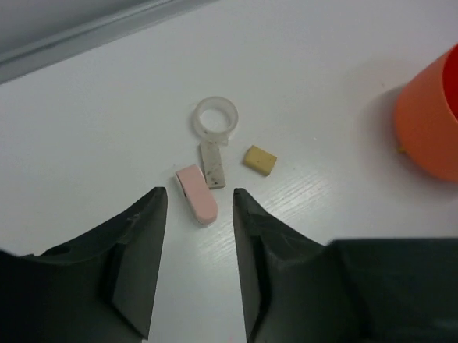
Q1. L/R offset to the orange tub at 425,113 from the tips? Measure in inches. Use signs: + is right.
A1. 9.0

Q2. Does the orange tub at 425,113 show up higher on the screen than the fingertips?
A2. yes

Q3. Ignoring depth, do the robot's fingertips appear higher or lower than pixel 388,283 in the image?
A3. higher

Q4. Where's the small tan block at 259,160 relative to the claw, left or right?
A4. right

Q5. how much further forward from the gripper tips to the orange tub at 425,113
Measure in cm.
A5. 15.2

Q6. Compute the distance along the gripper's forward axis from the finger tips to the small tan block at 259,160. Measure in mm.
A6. 133

